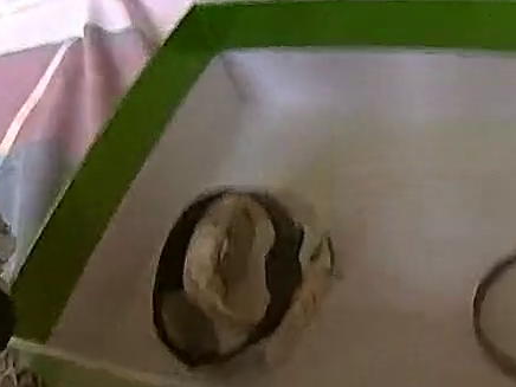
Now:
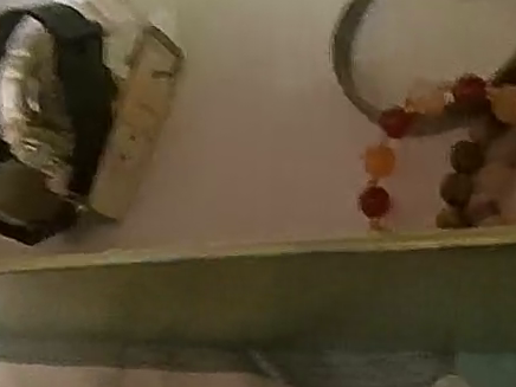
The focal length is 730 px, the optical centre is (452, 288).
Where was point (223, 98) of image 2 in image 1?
[375, 307]
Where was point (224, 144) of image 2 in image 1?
[373, 343]
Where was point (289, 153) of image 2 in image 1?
[426, 365]
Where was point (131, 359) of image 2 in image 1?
out of view
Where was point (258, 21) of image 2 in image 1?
[408, 255]
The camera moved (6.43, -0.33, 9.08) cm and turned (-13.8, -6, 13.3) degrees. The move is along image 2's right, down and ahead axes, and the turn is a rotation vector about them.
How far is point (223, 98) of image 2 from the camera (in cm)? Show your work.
In image 1: (375, 307)
Lens distortion: too large to triangulate
Depth by eye ≈ 21.3 cm
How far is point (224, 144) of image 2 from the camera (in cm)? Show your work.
In image 1: (373, 343)
Lens distortion: too large to triangulate
Depth by eye ≈ 20.8 cm
